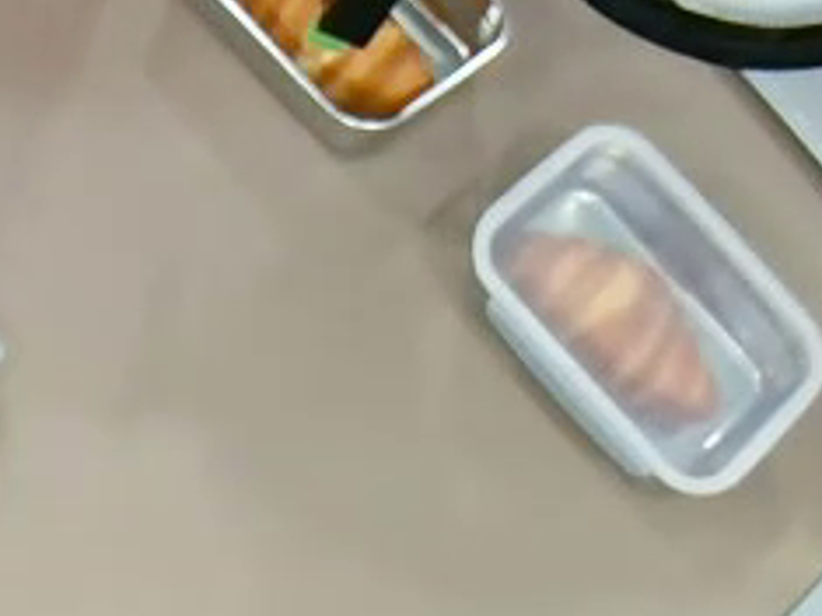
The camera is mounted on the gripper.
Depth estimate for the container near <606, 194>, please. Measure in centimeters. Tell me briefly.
It's about 69.5 centimeters away.

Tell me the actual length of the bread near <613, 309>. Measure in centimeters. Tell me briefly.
I'd say 14.0 centimeters.

